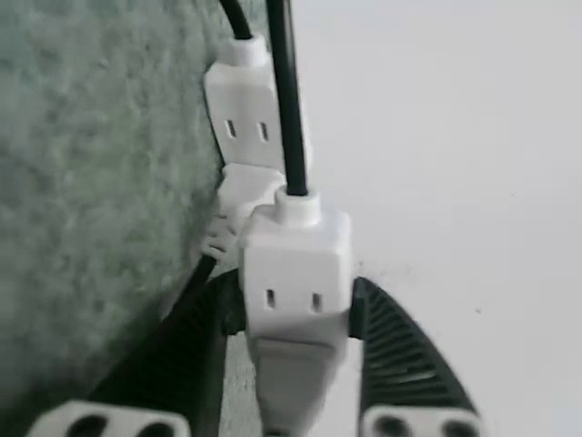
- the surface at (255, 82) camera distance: 4.7 inches.
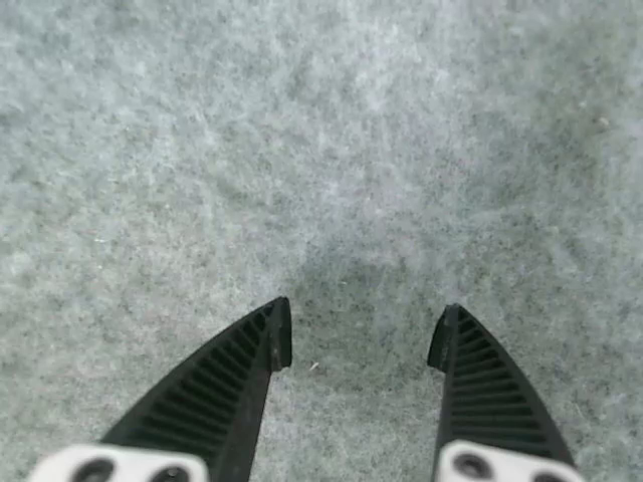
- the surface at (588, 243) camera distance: 5.5 inches.
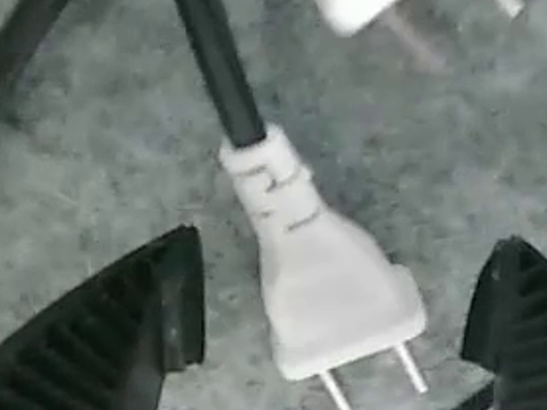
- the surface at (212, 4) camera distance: 4.5 inches.
